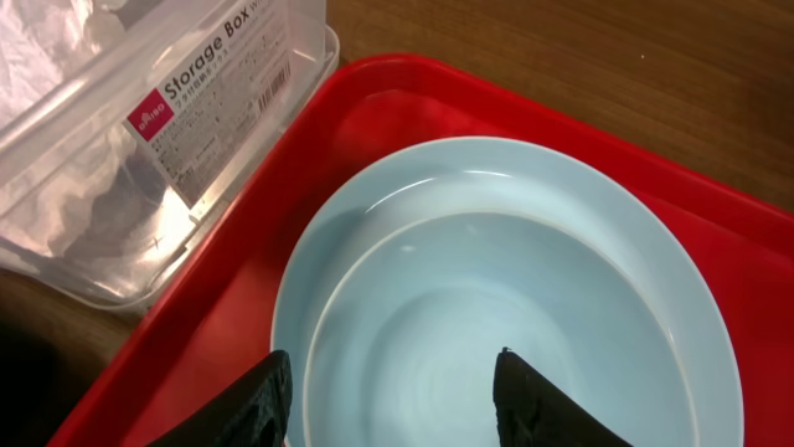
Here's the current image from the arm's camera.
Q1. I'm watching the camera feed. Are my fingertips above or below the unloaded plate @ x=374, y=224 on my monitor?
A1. below

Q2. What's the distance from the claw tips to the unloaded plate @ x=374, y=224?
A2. 98 mm

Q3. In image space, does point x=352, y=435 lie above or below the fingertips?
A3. below

